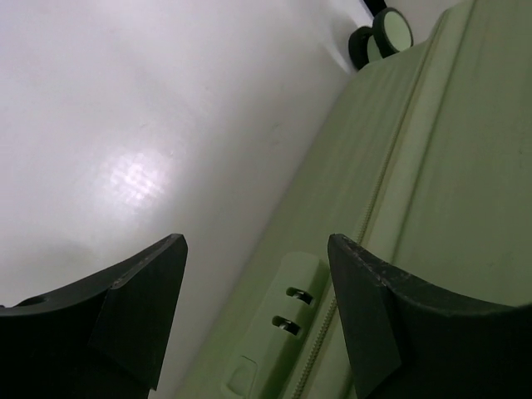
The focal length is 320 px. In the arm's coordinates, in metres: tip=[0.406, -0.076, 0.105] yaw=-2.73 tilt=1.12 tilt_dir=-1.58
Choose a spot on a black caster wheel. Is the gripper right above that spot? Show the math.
Black caster wheel: at (357, 45)
Going straight down, the gripper lands at: (168, 232)
Offset right in the image ≈ 0.202 m
Offset up in the image ≈ 0.198 m
Image right, in the arm's axes = (cos(yaw), sin(yaw)) = (cos(-2.73), sin(-2.73)) = (-0.916, -0.400)
Image up, in the arm's axes = (-sin(yaw), cos(yaw)) = (0.400, -0.916)
Move = offset right * image right + offset up * image up = 0.202 * (-0.916, -0.400) + 0.198 * (0.400, -0.916) = (-0.106, -0.262) m
Target = tip + move = (0.406, -0.076) + (-0.106, -0.262) = (0.300, -0.338) m
Length of the move = sqrt((-0.106)^2 + (-0.262)^2) = 0.283 m
Lined up (within 0.02 m)? 0.283 >= 0.02, so no
